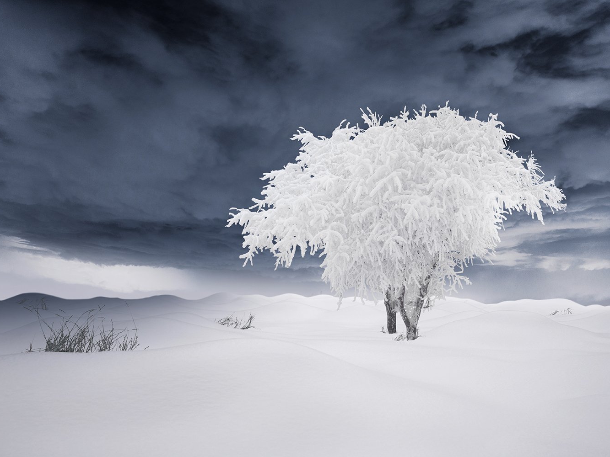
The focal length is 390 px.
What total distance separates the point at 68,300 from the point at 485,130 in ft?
72.3

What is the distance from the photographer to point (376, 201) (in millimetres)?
11479

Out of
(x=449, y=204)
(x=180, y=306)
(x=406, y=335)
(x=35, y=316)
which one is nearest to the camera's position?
(x=449, y=204)

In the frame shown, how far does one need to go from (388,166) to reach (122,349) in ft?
26.0

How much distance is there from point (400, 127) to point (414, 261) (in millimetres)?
4431

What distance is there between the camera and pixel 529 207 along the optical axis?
12333mm

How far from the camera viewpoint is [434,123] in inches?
504

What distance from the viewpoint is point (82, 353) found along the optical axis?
518 cm

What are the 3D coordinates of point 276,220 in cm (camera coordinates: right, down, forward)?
(-89, -24, 1220)

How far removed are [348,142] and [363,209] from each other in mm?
2166

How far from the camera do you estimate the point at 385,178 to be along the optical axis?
34.7 feet

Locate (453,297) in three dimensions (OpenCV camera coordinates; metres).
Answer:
(12.84, 6.01, 33.80)

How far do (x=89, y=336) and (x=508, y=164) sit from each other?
12.1 metres

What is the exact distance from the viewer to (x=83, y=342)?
675 centimetres

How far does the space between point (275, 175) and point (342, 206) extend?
303cm

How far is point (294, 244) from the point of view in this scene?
12388mm

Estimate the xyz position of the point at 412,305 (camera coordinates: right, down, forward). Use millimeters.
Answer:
(3443, 2470, 12482)

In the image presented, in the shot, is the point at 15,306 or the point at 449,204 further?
the point at 15,306

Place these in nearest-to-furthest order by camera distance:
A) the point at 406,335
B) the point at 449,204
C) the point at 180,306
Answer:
the point at 449,204 → the point at 406,335 → the point at 180,306

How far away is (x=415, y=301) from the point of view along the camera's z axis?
1218cm

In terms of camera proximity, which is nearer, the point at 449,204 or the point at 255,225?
the point at 449,204

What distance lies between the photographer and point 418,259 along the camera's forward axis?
11.9 m

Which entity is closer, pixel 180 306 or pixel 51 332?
pixel 51 332
